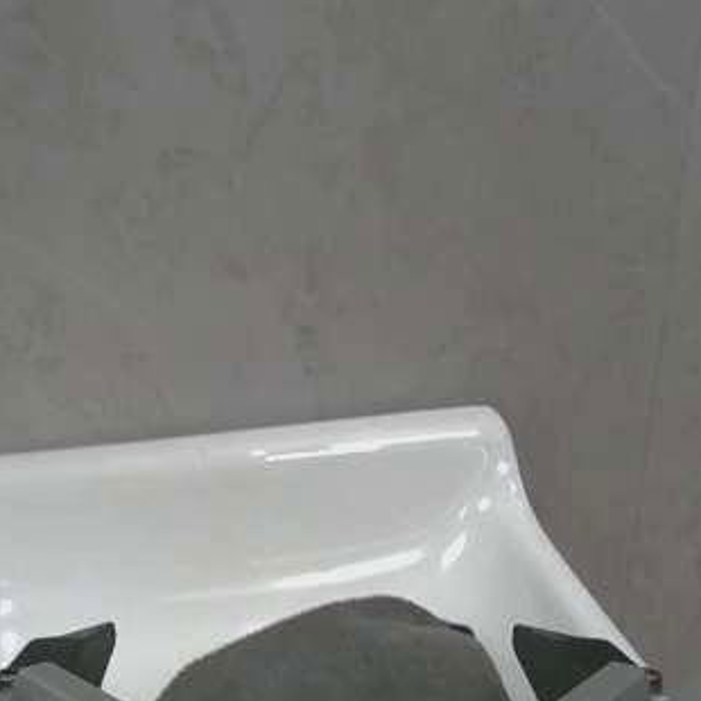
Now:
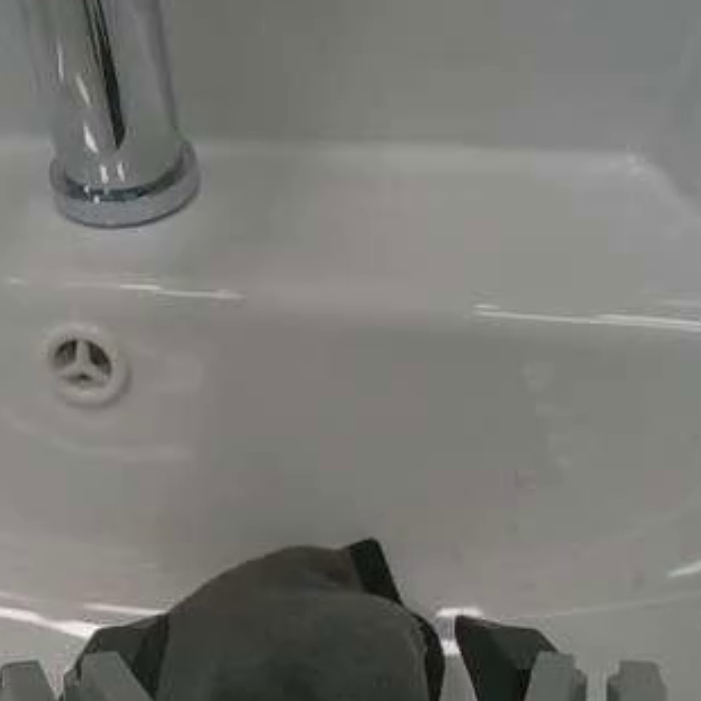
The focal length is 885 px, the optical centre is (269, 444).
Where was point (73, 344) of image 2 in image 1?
out of view
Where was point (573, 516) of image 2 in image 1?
out of view
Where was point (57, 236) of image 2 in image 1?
out of view
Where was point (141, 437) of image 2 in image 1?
out of view
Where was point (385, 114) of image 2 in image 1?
out of view
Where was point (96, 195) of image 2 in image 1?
out of view
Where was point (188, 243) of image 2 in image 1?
out of view
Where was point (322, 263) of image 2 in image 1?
out of view
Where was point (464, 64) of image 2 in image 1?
out of view
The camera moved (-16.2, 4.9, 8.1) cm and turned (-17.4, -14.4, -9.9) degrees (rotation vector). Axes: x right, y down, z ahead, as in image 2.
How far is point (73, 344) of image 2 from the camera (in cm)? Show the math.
Same point in image 1: out of view, so can't triangulate
Estimated depth ≈ 27.1 cm
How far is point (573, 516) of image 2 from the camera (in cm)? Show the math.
Same point in image 1: out of view, so can't triangulate
Estimated depth ≈ 27.1 cm
